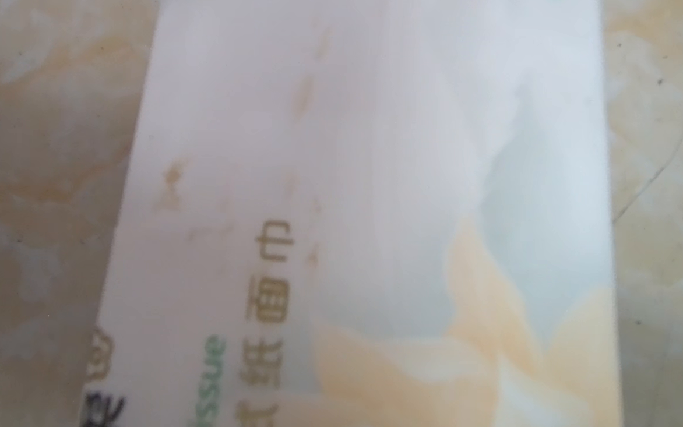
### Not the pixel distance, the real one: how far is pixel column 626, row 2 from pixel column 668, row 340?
Approximately 101 mm

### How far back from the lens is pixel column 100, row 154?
Approximately 123 mm

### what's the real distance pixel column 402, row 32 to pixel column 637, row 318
Approximately 106 mm

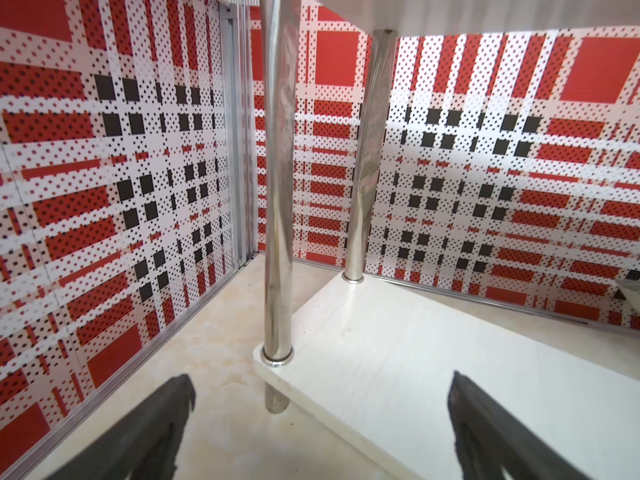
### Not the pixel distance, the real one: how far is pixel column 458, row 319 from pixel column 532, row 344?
Approximately 72 mm

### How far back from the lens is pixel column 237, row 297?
Approximately 418 mm

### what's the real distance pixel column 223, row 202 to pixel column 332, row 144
Approximately 229 mm

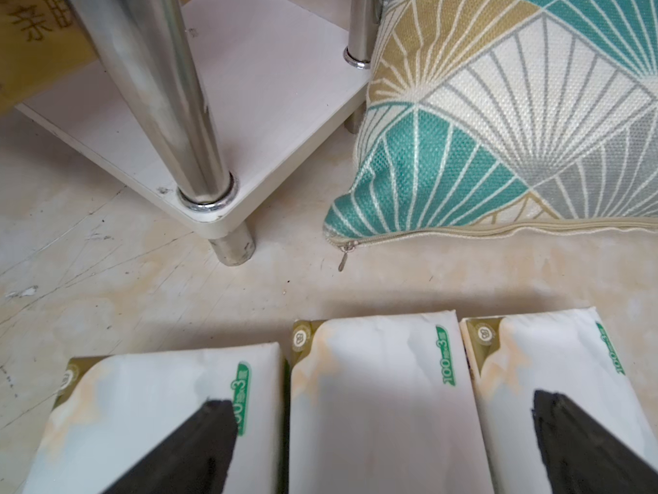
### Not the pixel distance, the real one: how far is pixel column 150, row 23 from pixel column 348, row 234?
Approximately 97 mm

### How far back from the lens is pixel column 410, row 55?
Approximately 160 mm

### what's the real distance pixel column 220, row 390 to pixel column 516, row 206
Approximately 160 mm

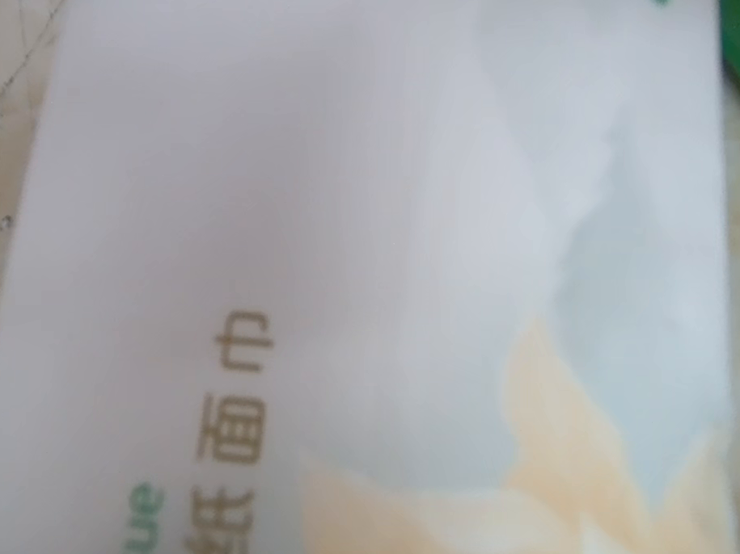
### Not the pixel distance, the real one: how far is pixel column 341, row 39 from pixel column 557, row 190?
Approximately 33 mm

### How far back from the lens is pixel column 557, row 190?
Approximately 71 mm

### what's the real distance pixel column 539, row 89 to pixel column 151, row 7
Approximately 53 mm

